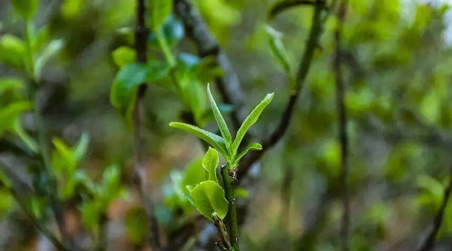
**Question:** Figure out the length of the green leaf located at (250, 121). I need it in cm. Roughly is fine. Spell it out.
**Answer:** Three centimetres.

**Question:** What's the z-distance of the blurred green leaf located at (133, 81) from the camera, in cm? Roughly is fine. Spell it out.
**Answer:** Forty-two centimetres.

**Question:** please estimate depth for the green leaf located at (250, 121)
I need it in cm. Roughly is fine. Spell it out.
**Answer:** Thirty-two centimetres.

